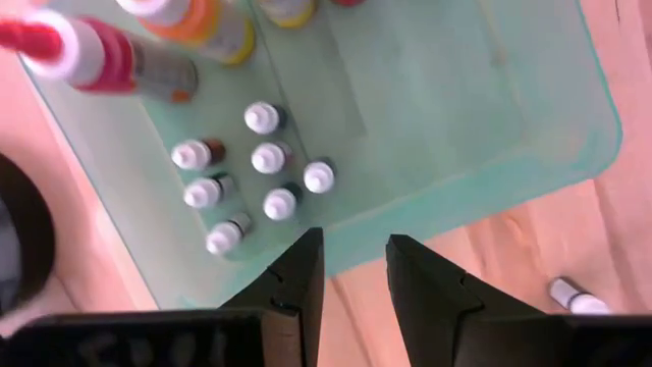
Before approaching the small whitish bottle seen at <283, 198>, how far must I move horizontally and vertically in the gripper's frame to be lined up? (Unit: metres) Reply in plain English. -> The in-plane displacement from the gripper axis to the small whitish bottle seen at <283, 198> amounts to 0.04 metres left and 0.02 metres down.
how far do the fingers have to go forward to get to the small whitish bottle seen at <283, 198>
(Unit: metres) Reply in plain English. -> In the gripper's forward direction, the gap from the tips to the small whitish bottle seen at <283, 198> measures 0.09 metres.
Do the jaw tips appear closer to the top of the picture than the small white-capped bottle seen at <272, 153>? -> Nope.
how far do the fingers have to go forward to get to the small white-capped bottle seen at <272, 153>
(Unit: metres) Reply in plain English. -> In the gripper's forward direction, the gap from the tips to the small white-capped bottle seen at <272, 153> measures 0.09 metres.
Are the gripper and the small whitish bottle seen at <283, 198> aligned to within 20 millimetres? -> nope
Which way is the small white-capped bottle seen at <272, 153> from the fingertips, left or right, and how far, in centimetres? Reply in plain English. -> Seen from the wrist camera, the small white-capped bottle seen at <272, 153> is offset from the fingertips by 4 centimetres left.
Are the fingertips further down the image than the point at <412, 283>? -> Nope.
